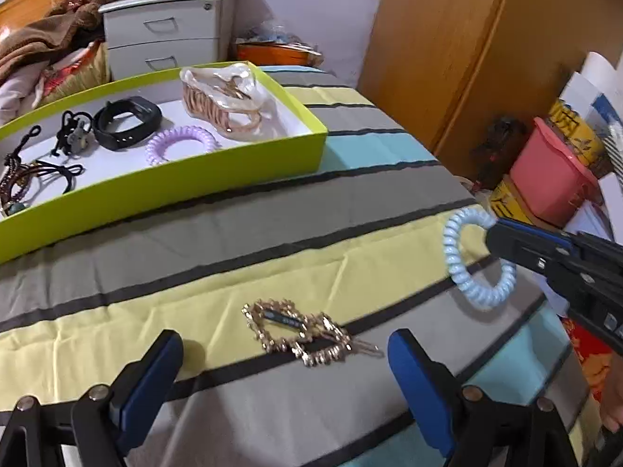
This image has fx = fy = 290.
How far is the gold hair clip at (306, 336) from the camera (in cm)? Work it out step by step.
Physical span ≈ 5.5 cm
Edges: (242, 313), (354, 354)
Apparent span = sqrt((354 - 242)^2 + (354 - 313)^2) = 119 px
Depth = focal length * physical span / apparent span = 290 * 5.5 / 119 = 13.4 cm
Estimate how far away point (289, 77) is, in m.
0.302
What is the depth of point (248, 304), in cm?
13.1
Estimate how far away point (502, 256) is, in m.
0.125
